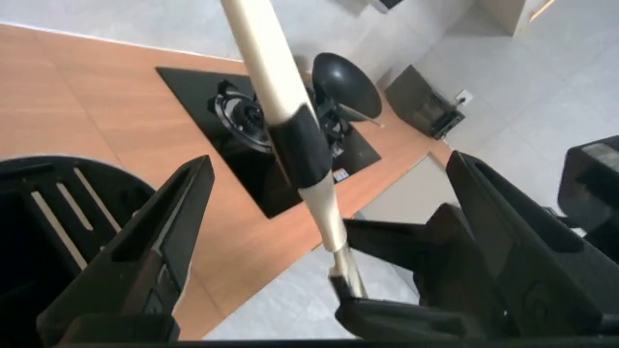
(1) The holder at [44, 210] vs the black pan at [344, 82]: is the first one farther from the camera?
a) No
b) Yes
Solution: a
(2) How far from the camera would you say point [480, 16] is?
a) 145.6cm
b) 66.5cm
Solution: a
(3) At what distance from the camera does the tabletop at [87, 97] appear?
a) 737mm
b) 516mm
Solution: b
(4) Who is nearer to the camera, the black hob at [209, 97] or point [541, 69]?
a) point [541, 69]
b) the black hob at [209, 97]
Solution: b
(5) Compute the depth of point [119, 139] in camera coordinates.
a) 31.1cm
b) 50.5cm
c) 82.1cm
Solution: b
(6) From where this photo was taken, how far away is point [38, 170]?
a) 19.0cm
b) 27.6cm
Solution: a
